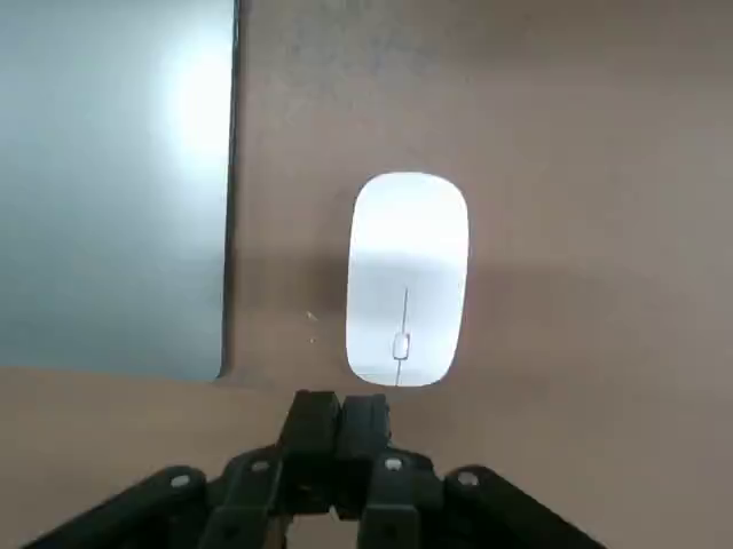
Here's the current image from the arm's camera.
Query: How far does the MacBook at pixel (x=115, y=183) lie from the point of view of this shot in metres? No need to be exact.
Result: about 0.22 meters
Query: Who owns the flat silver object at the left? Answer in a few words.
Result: Can't tell from the photo
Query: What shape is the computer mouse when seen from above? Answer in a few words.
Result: A rounded, elongated oval
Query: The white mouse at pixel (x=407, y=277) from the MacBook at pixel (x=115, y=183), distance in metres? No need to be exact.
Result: about 0.15 meters
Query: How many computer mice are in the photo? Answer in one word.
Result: One
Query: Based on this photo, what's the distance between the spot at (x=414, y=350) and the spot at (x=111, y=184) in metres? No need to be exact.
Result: about 0.17 meters
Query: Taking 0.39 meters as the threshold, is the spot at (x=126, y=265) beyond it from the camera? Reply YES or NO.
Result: NO
